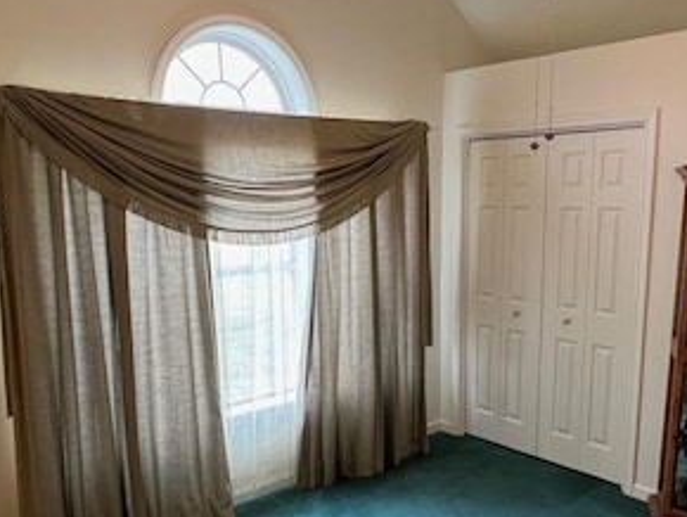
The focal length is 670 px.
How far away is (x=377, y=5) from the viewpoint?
3.94 meters

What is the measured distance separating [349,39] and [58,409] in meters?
2.44

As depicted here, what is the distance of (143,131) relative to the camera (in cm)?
285

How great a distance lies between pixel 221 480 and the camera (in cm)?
314

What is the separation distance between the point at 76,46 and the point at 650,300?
2963mm

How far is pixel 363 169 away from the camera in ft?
12.0

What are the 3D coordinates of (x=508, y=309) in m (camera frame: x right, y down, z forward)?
(1.04, 0.33, 4.14)

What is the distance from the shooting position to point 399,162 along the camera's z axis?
12.5 feet

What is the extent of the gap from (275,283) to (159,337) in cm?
74

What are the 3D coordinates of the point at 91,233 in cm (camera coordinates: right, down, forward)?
(-101, -9, 275)

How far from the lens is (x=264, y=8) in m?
3.45

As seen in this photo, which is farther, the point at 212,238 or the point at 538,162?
the point at 538,162

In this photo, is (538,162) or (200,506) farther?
(538,162)

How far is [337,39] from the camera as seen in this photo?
148 inches

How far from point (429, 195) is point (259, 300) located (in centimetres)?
144

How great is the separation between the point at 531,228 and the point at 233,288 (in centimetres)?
182

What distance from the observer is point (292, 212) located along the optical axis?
3.37m

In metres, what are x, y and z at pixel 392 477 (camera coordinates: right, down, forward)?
(0.29, 1.28, 3.77)

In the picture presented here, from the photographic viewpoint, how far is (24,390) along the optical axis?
8.48ft

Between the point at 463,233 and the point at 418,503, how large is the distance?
5.76 feet
